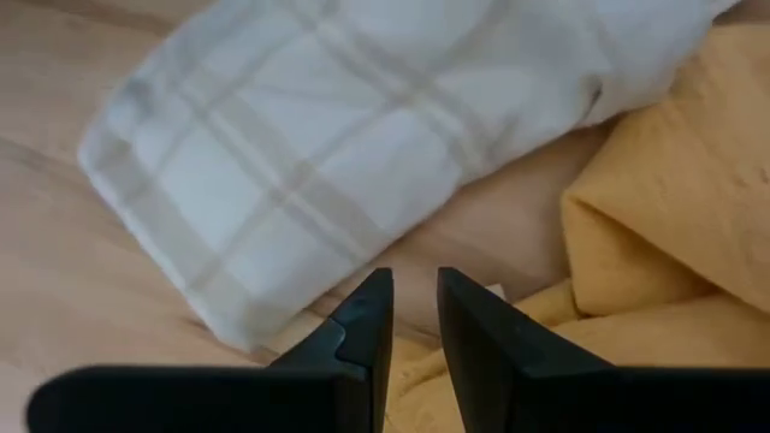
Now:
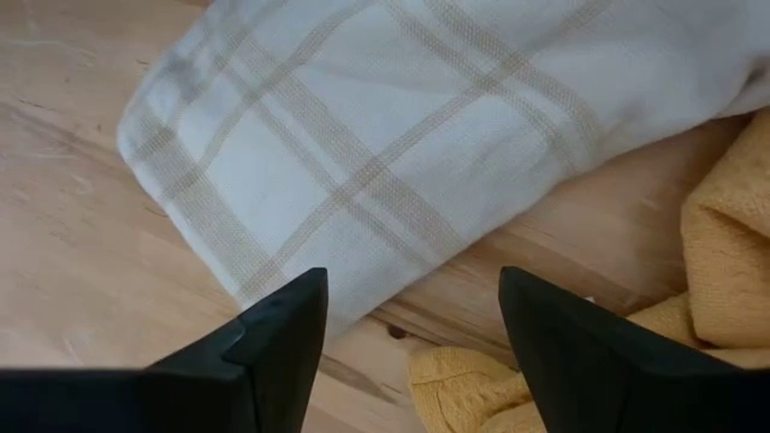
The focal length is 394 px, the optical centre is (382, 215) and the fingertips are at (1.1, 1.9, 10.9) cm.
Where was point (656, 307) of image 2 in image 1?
[548, 290]
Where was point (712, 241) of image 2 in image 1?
[584, 229]
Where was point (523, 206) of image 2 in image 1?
[437, 204]
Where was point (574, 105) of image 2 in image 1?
[468, 117]
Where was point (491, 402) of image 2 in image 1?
[411, 378]
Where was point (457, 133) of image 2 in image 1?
[375, 141]
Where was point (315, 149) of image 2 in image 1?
[254, 156]
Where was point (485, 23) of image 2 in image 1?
[394, 51]
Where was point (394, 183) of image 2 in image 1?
[322, 184]
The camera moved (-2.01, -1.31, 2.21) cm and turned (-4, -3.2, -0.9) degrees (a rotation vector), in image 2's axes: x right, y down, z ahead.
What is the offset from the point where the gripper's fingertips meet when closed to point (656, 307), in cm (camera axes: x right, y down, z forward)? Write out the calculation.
Same point in image 1: (548, 290)
Lens distortion: small
With the camera's turn undone = (548, 290) rotated by (4, 3.2, 0.9) degrees = (572, 266)
Disparity in x = 572 − 656 = -84 px
Pixels from centre = 572 − 382 = 190 px
Depth = (focal length × move right − pixels from centre × move ahead) / disparity = (394 × (-2.01) − 190 × 2.21) / (-84) = (-791.94 − 419.9) / (-84) = -1211.84 / (-84) = 14.4 cm
Right of the camera ≈ 10.2 cm
Down from the camera ≈ 3.4 cm
From the fingertips = (right, down, depth) − fingertips = (10.2, 3.4, 14.4) − (1.1, 1.9, 10.9) = (9.1, 1.5, 3.5) cm
Between the fingers? no
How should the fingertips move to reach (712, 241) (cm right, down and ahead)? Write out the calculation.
Same point in image 1: (584, 229)
Lens distortion: small
With the camera's turn undone = (584, 229) rotated by (4, 3.2, 0.9) degrees = (613, 205)
Disparity in x = 613 − 712 = -99 px
Pixels from centre = 613 − 382 = 231 px
Depth = (focal length × move right − pixels from centre × move ahead) / disparity = (394 × (-2.01) − 231 × 2.21) / (-99) = (-791.94 − 510.51) / (-99) = -1302.45 / (-99) = 13.2 cm
Right of the camera ≈ 11.3 cm
Down from the camera ≈ 0.9 cm
From the fingertips = (right, down, depth) − fingertips = (11.3, 0.9, 13.2) − (1.1, 1.9, 10.9) = (10.2, -1.0, 2.3) cm
Between the fingers? no
